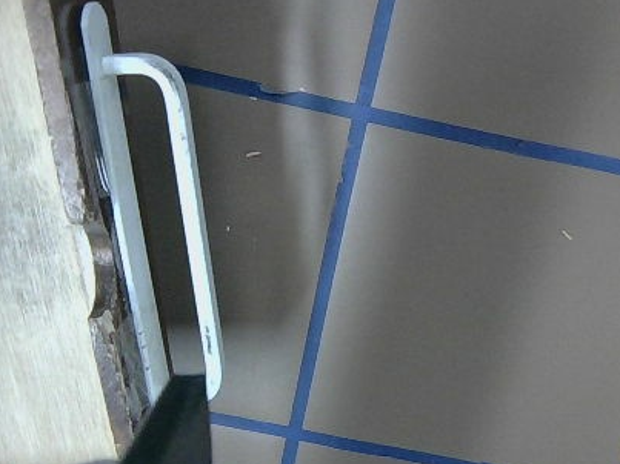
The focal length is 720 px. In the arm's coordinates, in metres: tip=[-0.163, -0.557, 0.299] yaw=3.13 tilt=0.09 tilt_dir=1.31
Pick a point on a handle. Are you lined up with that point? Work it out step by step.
Handle: at (105, 65)
Going straight down, the gripper lands at: (411, 137)
Offset right in the picture: about -0.122 m
Offset up in the picture: about 0.059 m
Picture right, in the arm's axes = (cos(yaw), sin(yaw)) = (cos(3.13), sin(3.13)) = (-1.000, 0.012)
Picture up, in the arm's axes = (-sin(yaw), cos(yaw)) = (-0.012, -1.000)
Move = offset right * picture right + offset up * picture up = -0.122 * (-1.000, 0.012) + 0.059 * (-0.012, -1.000) = (0.121, -0.060) m
Target = tip + move = (-0.163, -0.557) + (0.121, -0.060) = (-0.042, -0.617) m
Length of the move = sqrt(0.121^2 + (-0.060)^2) = 0.135 m
Lined up (within 0.02 m)? 0.135 >= 0.02, so no
